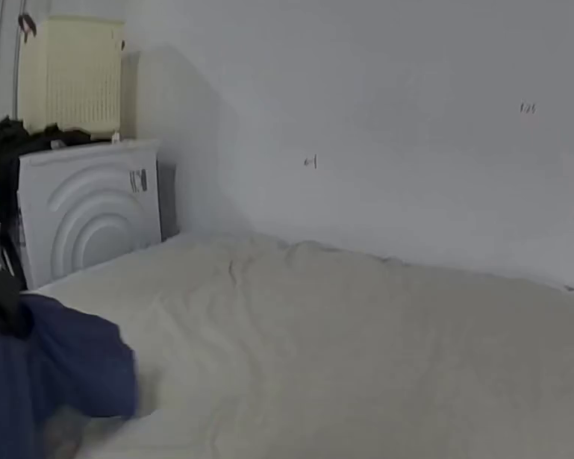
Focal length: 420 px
(1) What is the distance between the camera and pixel (466, 104)? Reply in plain English.
Solution: The camera's distance to pixel (466, 104) comes out to 106.2cm.
(2) What's the camera's distance to pixel (425, 346)? Reply in plain English.
Solution: In camera coordinates, pixel (425, 346) has a depth of 63.2cm.
(3) Please tell me the depth of pixel (186, 378) as seen from the camera. Reply in plain English.
Solution: Pixel (186, 378) lies at roughly 57.3cm from the camera.
(4) closer to camera: pixel (48, 339) or pixel (219, 324)? Reply in plain English.
Solution: Looking at pixel (48, 339) and pixel (219, 324), the camera sits closer to pixel (48, 339).
(5) Could you check if pixel (113, 219) is closer to the camera than 100cm? Answer yes or no.
Solution: no
(6) How far from the camera would you say pixel (136, 136) is? Reply in plain English.
Solution: The range from the camera to pixel (136, 136) is 181.8cm.
(7) Please estimate how far pixel (219, 324) lies from pixel (48, 339). Reply in plain English.
Solution: A straight line from pixel (219, 324) to pixel (48, 339) would be 33.8cm long.
